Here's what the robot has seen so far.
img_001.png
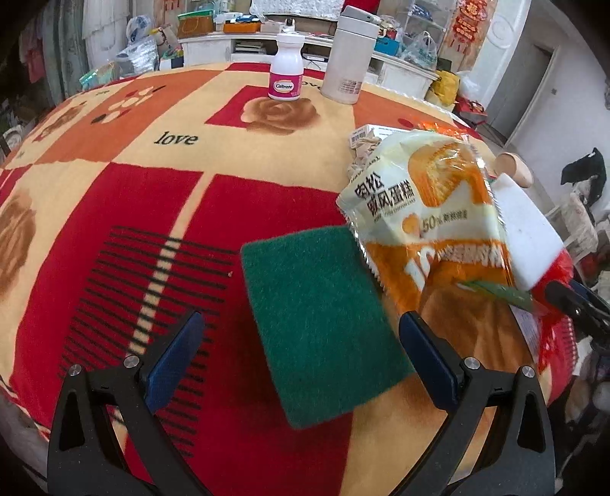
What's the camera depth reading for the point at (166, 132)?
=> 22.1 centimeters
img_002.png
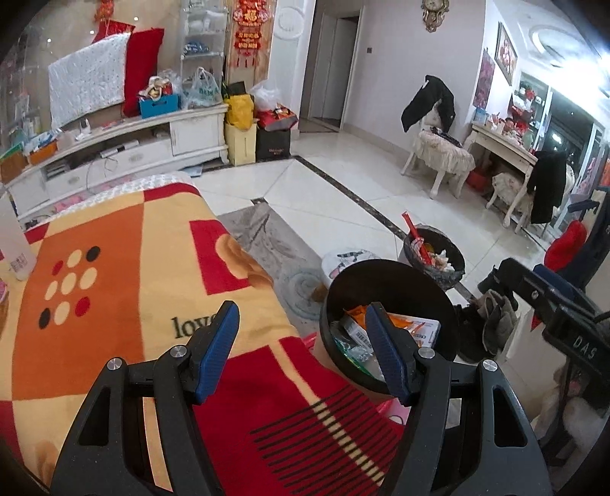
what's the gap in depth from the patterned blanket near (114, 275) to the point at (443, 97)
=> 129.3 centimeters
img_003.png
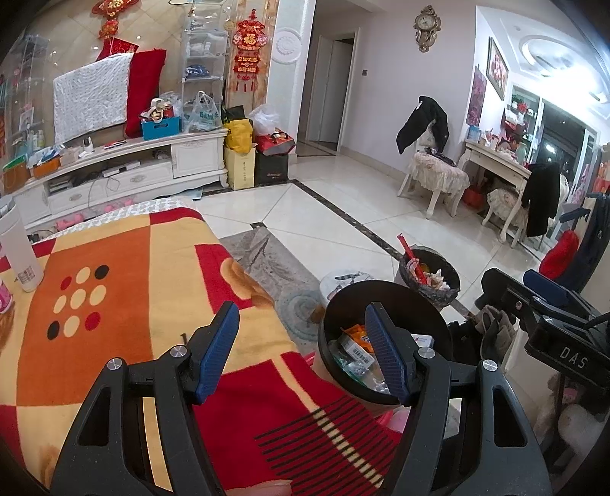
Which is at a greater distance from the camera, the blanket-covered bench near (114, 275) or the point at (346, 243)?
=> the point at (346, 243)
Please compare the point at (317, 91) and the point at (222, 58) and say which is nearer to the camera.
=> the point at (222, 58)
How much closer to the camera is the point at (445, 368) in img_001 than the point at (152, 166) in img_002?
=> 128.7 centimeters
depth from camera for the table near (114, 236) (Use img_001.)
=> 14.2 centimeters
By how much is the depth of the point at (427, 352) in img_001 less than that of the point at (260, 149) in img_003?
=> 167.1 centimeters
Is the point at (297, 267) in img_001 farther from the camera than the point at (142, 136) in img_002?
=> no
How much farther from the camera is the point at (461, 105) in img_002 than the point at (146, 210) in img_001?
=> 142.6 centimeters
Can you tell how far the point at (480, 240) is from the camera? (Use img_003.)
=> 167.0 centimeters
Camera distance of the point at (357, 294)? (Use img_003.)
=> 37.0 centimeters
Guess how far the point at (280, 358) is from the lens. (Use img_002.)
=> 20.5 centimeters
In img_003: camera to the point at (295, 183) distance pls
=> 202.1 centimeters
